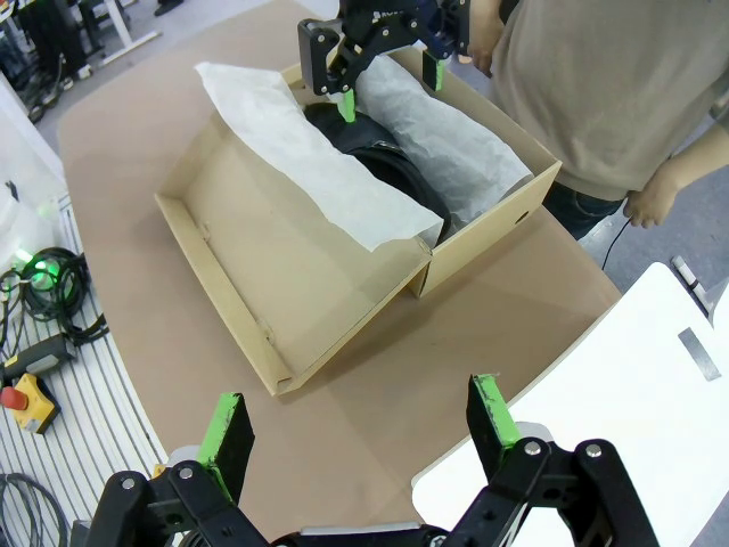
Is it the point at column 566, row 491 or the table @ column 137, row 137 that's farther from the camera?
the table @ column 137, row 137

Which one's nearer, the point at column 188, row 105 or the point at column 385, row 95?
the point at column 385, row 95

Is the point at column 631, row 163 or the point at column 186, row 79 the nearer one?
the point at column 631, row 163

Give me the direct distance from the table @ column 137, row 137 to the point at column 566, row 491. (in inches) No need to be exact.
33 in

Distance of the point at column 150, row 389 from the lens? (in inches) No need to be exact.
19 in

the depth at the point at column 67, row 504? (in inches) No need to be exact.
20 in

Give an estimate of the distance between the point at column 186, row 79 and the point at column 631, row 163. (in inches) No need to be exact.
34 in

